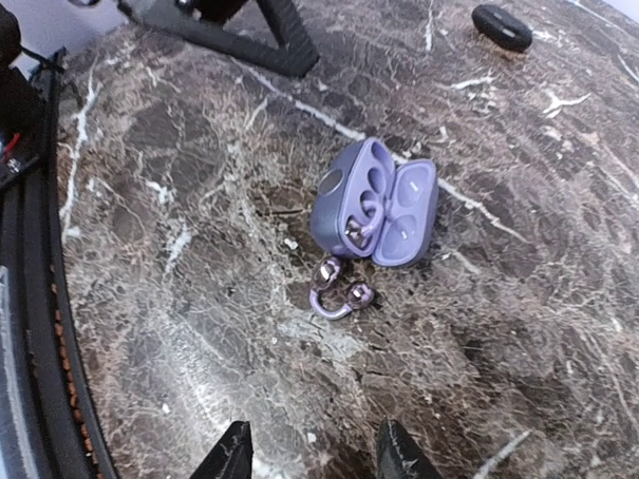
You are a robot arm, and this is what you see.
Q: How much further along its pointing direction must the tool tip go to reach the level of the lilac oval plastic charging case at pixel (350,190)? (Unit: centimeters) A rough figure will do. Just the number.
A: 9
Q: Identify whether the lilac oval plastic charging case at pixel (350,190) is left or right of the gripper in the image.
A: right
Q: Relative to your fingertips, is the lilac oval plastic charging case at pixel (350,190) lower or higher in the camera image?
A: higher
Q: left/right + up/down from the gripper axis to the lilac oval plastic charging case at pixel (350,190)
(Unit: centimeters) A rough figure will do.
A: right by 2, then up by 4
